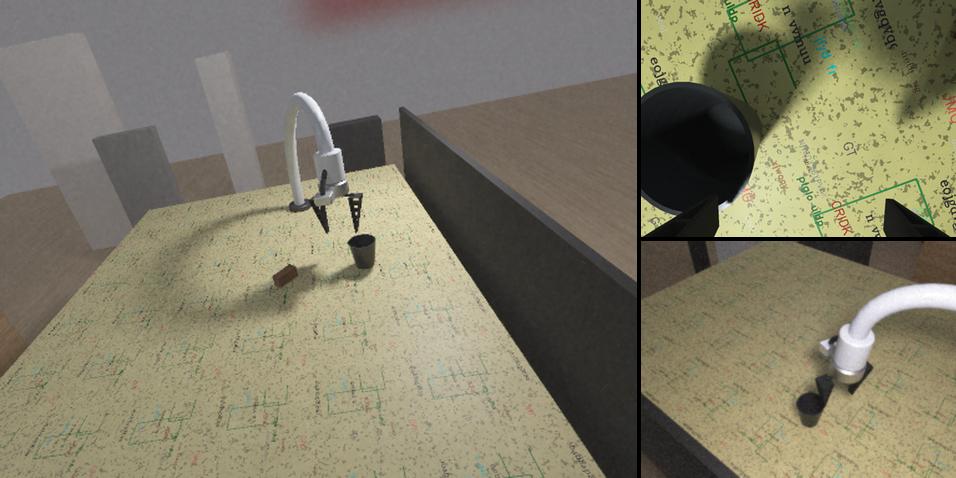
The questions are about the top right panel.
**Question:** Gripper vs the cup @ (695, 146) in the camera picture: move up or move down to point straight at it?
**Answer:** up

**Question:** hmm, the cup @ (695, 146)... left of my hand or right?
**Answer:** left

